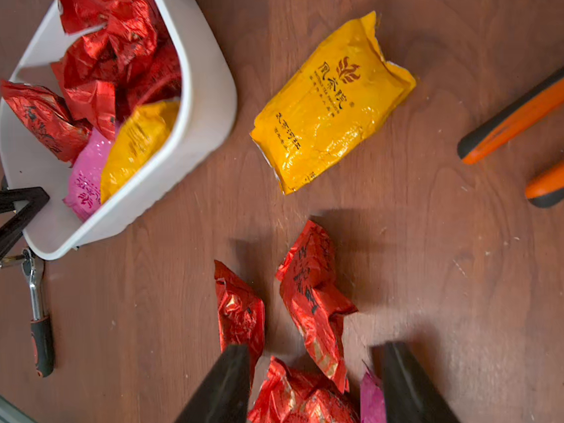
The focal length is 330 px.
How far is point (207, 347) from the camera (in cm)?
30.1
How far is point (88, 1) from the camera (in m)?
0.246
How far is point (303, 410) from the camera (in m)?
0.223
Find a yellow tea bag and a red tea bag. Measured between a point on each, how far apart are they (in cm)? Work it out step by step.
Yellow tea bag: at (331, 106), depth ≈ 19.8 cm
Red tea bag: at (318, 307), depth ≈ 18.5 cm
Offset across the image ≈ 10.6 cm
Depth offset = 19.8 - 18.5 = 1.3 cm
Straight-line distance = sqrt(offset across the image^2 + depth offset^2) = sqrt(10.6^2 + 1.3^2) = 10.7 cm
